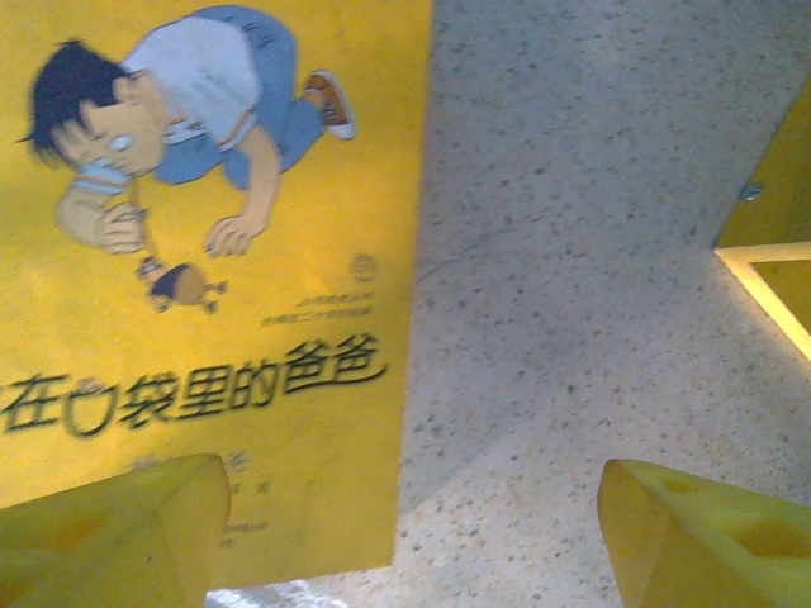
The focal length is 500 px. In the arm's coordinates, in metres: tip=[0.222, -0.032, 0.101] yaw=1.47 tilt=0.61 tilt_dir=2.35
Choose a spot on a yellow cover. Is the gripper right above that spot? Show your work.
Yellow cover: pixel (209, 161)
Where the gripper would land: (320, 403)
Gap right in the image ≈ -0.034 m
Gap up in the image ≈ 0.077 m
Image right, in the arm's axes = (cos(yaw), sin(yaw)) = (cos(1.47), sin(1.47)) = (0.101, 0.995)
Image up, in the arm's axes = (-sin(yaw), cos(yaw)) = (-0.995, 0.101)
Move = gap right · image right + gap up · image up = -0.034 · (0.101, 0.995) + 0.077 · (-0.995, 0.101) = (-0.080, -0.026) m
Goal = tip + move = (0.222, -0.032) + (-0.080, -0.026) = (0.142, -0.058) m
Distance to move = √((-0.080)² + (-0.026)²) = 0.084 m
Lined up (within 0.02 m)? 0.084 ≥ 0.02, so no
